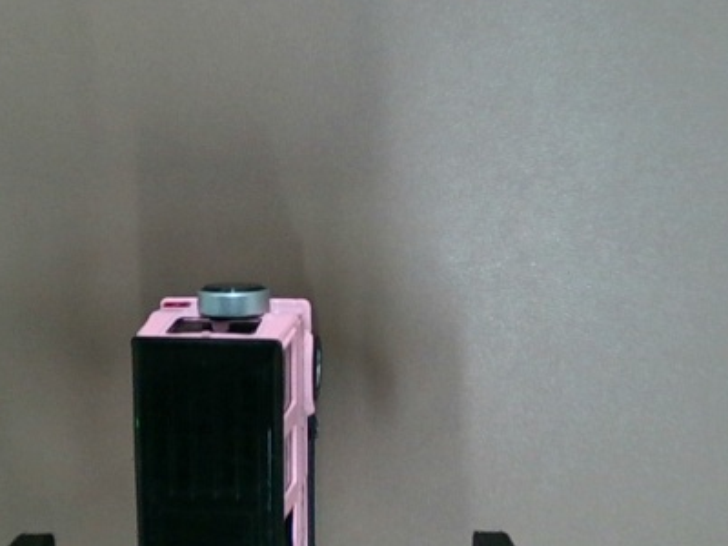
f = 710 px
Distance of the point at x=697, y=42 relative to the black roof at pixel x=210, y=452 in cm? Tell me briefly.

My estimate is 19 centimeters.

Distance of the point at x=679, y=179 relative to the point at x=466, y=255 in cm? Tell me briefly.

My estimate is 7 centimeters.

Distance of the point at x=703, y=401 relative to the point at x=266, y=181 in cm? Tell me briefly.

My estimate is 16 centimeters.

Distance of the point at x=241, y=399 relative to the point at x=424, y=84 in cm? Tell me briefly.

My estimate is 12 centimeters.

